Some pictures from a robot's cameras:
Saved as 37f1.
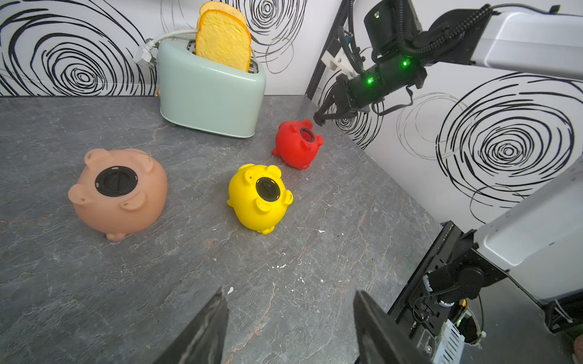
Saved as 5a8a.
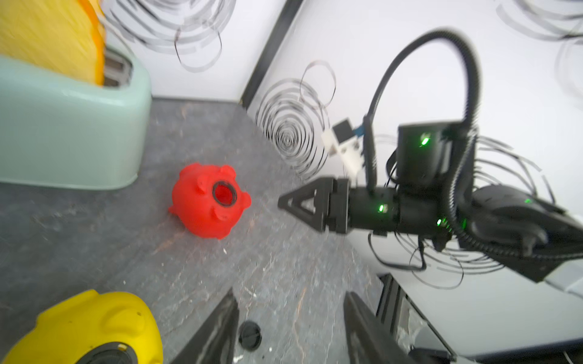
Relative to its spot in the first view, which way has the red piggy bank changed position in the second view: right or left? left
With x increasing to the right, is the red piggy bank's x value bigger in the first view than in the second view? yes
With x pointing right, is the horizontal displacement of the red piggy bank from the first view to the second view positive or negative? negative
